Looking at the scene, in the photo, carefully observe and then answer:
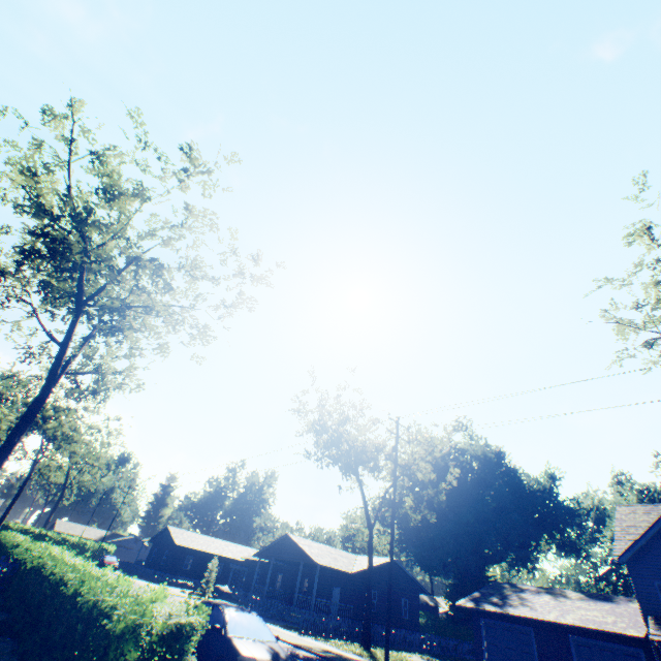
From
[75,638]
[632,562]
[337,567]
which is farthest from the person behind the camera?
[337,567]

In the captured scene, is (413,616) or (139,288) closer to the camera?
(139,288)

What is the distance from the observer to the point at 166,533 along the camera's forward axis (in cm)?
5194

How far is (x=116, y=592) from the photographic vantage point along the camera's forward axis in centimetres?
603

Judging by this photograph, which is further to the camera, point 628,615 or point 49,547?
point 628,615

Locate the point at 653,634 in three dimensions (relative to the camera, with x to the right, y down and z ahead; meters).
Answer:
(16.59, 15.63, 16.98)

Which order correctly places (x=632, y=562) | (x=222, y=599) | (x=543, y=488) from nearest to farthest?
(x=632, y=562)
(x=222, y=599)
(x=543, y=488)

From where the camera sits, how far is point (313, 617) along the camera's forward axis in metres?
23.0

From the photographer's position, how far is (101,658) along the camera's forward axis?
470 centimetres

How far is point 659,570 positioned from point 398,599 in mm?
24435

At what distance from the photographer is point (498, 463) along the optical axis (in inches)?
1992

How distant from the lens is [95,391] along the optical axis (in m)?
20.6

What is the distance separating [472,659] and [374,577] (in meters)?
11.9

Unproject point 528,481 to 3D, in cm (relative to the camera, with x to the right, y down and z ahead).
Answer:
(2917, 2232, 4875)

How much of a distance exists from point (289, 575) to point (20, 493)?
41780mm

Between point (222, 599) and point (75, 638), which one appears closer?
point (75, 638)

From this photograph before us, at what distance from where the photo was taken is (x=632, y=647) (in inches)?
705

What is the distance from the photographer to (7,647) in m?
8.24

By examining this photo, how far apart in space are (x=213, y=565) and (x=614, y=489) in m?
56.5

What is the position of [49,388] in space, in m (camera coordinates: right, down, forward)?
(-15.14, 3.14, 17.78)

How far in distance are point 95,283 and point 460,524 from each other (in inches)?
2167

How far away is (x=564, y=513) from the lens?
1828 inches

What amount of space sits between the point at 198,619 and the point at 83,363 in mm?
21347
